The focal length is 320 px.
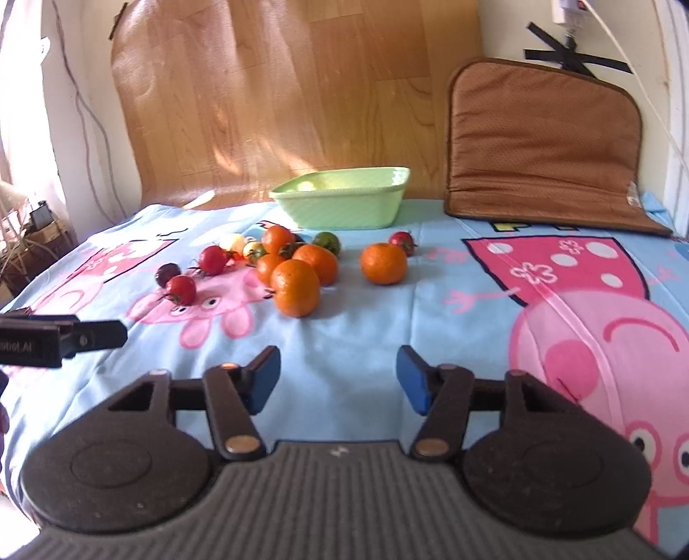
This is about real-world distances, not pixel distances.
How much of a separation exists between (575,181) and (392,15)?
1.314 feet

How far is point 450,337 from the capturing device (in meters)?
0.197

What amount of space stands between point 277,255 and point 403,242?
0.386 ft

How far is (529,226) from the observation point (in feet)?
1.123

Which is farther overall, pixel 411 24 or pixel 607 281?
pixel 411 24

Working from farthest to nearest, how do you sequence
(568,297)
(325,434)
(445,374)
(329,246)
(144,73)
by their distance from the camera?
(144,73) → (329,246) → (568,297) → (325,434) → (445,374)

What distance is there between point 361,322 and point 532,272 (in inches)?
6.39

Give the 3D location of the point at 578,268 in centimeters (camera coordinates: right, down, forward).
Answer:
(23.0, -0.8, 24.1)

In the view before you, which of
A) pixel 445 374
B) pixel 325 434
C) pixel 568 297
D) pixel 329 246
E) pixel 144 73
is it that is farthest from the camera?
pixel 144 73

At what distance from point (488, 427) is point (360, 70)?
50.2 cm

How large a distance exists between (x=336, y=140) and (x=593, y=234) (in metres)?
0.428

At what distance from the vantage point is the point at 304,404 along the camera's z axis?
0.168 meters

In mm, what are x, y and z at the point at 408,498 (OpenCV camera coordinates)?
(11, 35, 41)

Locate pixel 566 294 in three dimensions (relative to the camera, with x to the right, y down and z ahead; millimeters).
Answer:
(188, 14, 213)

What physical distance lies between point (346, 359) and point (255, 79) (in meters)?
0.520

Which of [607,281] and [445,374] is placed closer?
[445,374]

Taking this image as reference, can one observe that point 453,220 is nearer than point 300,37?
Yes

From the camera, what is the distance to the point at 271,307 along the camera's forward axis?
255mm

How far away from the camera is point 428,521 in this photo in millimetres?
36

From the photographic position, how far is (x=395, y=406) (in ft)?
0.523

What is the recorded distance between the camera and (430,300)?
0.235m

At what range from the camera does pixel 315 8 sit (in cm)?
38.7

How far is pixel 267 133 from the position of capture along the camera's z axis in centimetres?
54.0
